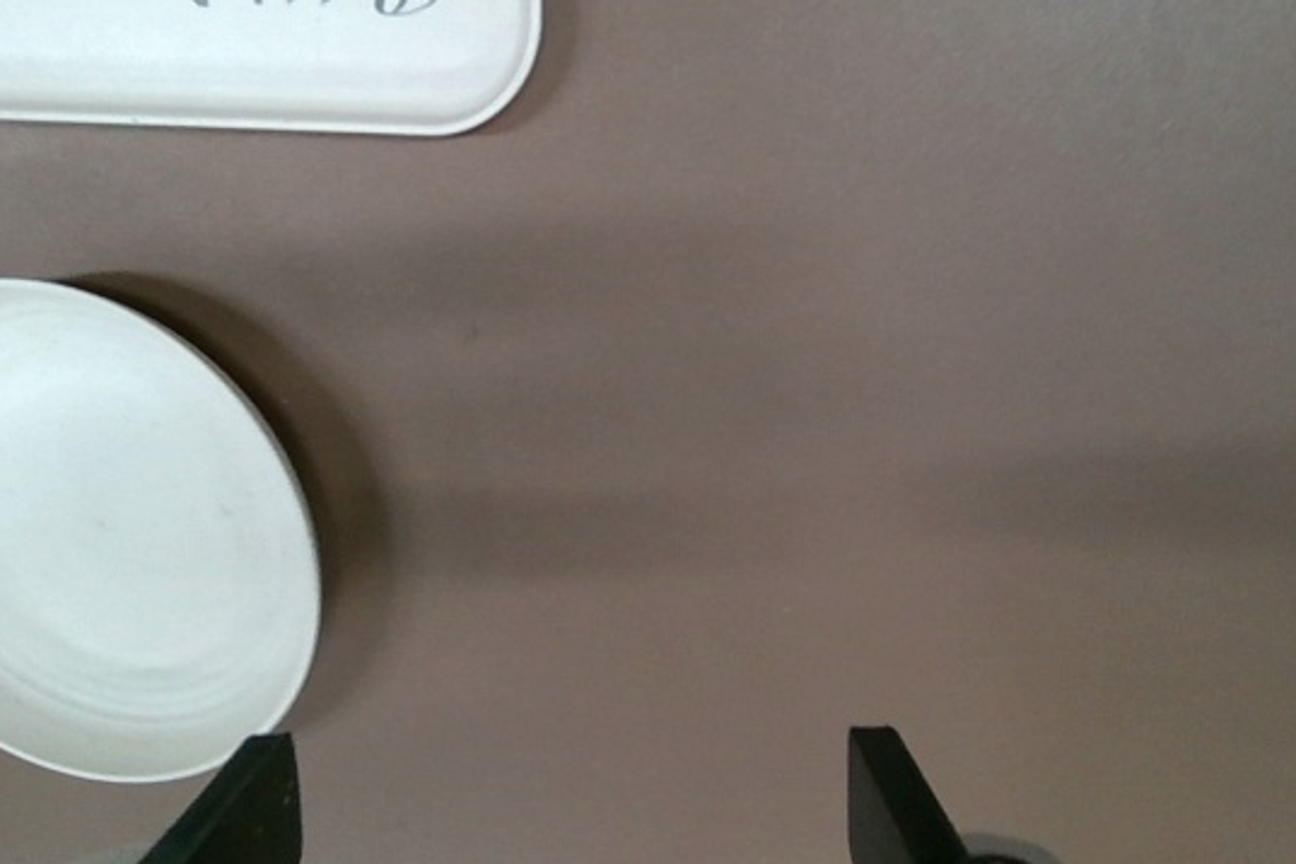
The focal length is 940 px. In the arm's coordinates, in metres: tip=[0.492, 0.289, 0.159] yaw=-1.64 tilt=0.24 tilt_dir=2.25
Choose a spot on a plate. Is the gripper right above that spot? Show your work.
Plate: at (90, 565)
Going straight down, the gripper lands at: (682, 454)
Gap right in the picture ≈ -0.234 m
Gap up in the picture ≈ -0.055 m
Picture right, in the arm's axes = (cos(yaw), sin(yaw)) = (cos(-1.64), sin(-1.64)) = (-0.069, -0.998)
Picture up, in the arm's axes = (-sin(yaw), cos(yaw)) = (0.998, -0.069)
Move = gap right × picture right + gap up × picture up = -0.234 × (-0.069, -0.998) + (-0.055) × (0.998, -0.069) = (-0.039, 0.237) m
Goal = tip + move = (0.492, 0.289) + (-0.039, 0.237) = (0.453, 0.526) m
Length of the move = √((-0.039)² + 0.237²) = 0.240 m
Lined up (within 0.02 m)? 0.240 ≥ 0.02, so no
